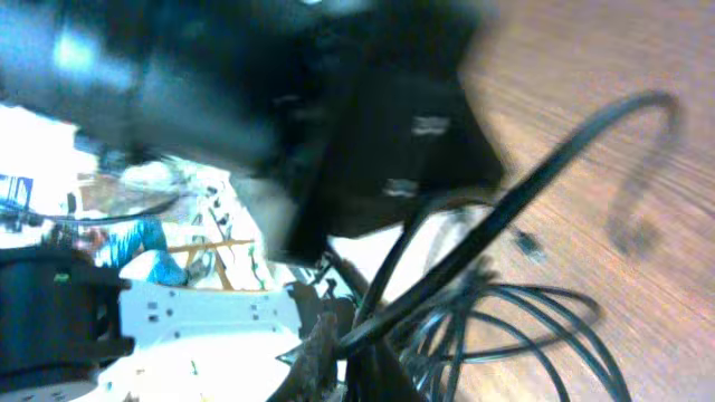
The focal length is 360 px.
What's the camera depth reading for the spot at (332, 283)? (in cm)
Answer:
Somewhere near 56.0 cm.
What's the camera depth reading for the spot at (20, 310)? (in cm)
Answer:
Somewhere near 21.3 cm.
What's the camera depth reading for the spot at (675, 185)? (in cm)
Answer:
Somewhere near 32.6 cm.
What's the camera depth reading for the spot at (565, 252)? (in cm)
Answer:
Somewhere near 37.9 cm.
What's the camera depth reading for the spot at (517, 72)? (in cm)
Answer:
Somewhere near 43.8 cm.
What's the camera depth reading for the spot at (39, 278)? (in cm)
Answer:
Somewhere near 22.7 cm.
